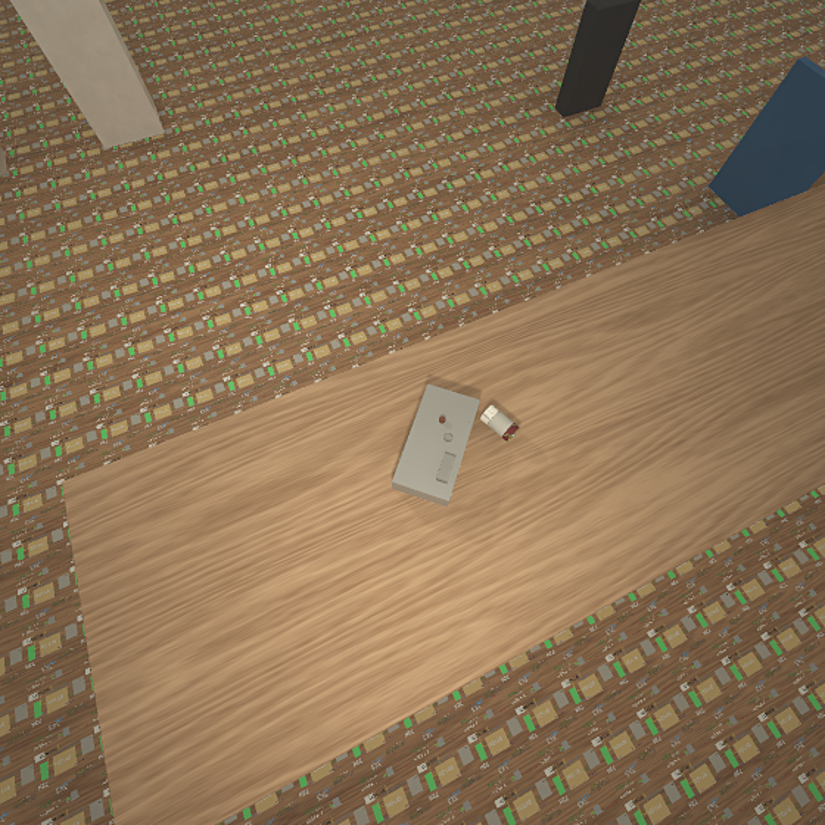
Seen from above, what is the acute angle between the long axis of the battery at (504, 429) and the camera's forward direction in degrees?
48

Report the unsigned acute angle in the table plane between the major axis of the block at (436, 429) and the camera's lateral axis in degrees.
71

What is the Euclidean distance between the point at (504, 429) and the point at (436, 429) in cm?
12

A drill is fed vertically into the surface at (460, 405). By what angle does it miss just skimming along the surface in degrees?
90

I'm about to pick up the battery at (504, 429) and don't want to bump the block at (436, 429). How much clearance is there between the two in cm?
1

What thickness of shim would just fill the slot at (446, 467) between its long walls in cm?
2

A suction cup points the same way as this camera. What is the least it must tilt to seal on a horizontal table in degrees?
24

